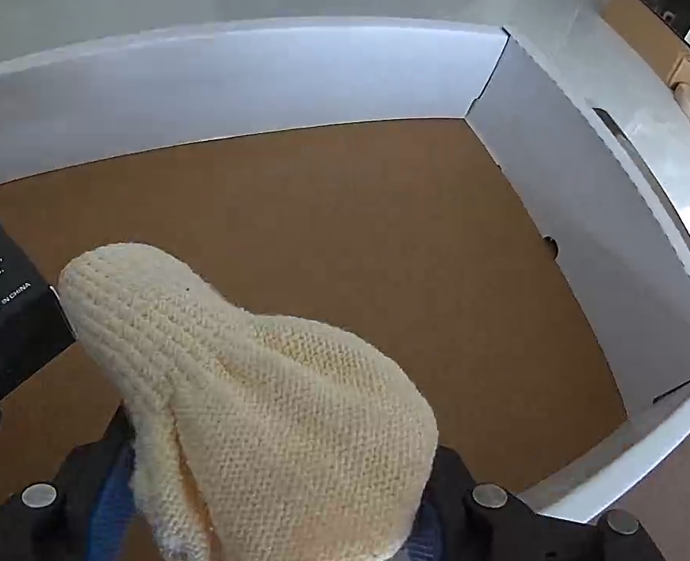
| distance from camera to the box at (175, 98) | 29.9cm |
| distance point (491, 17) to point (600, 220) | 206.6cm |
| lens-to-point (384, 513) distance | 8.2cm |
| the glove at (268, 408) z distance from camera | 9.1cm |
| d_depth(point (119, 15), point (425, 108)) | 101.6cm |
| deeper of point (491, 17) and point (70, 248) | point (491, 17) |
| real distance the box at (175, 98) to point (70, 248) | 12.6cm |
